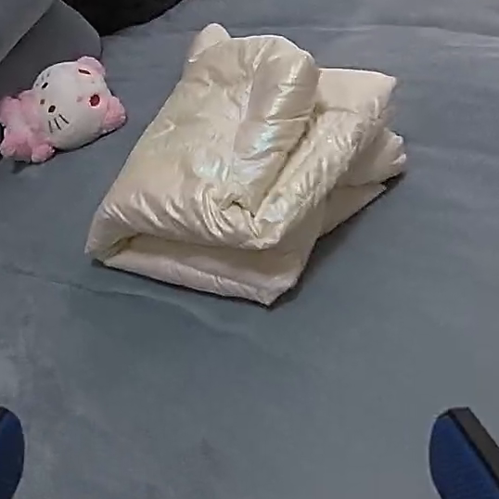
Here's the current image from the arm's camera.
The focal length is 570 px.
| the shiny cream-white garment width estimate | 9.3 inches. |
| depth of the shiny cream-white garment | 21.7 inches. |
